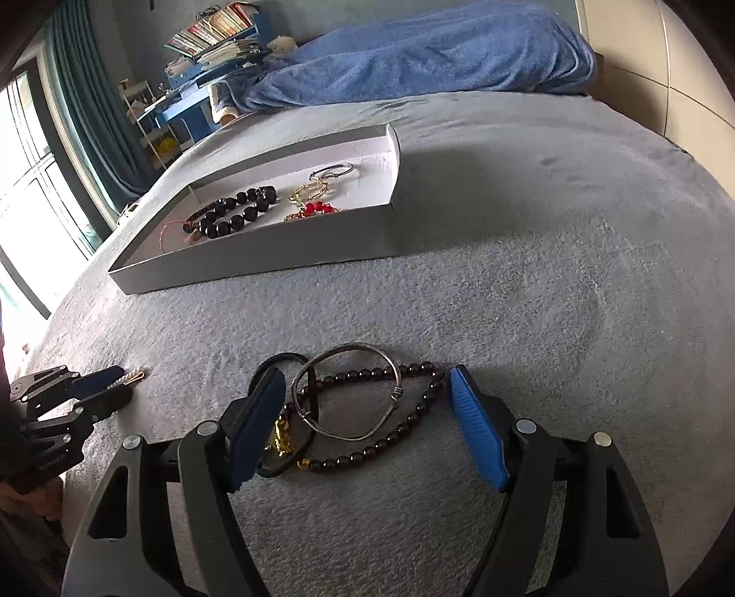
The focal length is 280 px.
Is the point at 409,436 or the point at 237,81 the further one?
the point at 237,81

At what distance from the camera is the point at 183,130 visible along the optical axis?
1538mm

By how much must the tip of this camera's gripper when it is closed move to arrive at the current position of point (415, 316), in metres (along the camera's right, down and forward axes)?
(0.025, -0.029, 0.011)

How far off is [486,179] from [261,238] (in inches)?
7.66

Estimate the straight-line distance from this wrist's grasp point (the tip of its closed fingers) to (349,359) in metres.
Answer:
0.012

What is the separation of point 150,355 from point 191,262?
7.8cm

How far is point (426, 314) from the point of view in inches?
5.48

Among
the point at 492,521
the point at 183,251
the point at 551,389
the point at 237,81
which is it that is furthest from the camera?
the point at 237,81

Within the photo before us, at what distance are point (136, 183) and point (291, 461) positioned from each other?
2272 mm

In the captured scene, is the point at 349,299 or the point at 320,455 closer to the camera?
the point at 320,455

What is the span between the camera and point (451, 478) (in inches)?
3.36

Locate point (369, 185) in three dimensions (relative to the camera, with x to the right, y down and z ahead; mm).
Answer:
(5, -105, 241)

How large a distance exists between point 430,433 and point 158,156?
8.042 feet

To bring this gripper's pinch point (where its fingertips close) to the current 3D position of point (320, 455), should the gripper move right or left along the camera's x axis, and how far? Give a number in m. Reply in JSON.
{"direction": "left", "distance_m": 0.019}

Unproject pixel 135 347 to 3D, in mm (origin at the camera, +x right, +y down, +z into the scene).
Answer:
(-189, 38, 175)

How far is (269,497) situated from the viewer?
3.63 inches

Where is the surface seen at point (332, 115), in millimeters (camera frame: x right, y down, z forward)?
(-72, -427, 545)

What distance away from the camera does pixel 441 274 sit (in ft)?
0.510

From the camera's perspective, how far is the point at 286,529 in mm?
81

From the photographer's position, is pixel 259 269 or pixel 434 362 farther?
pixel 259 269

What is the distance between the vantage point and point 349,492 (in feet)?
0.295

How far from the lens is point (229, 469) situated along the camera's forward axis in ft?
0.199

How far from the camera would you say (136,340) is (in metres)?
0.182

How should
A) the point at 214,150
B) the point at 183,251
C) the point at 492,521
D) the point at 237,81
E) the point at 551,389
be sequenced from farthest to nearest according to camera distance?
the point at 237,81
the point at 214,150
the point at 183,251
the point at 551,389
the point at 492,521

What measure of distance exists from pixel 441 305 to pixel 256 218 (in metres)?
0.201

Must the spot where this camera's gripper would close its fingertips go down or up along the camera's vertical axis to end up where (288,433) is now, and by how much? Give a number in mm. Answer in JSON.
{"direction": "down", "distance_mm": 21}

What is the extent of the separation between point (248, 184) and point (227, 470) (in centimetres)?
35.4
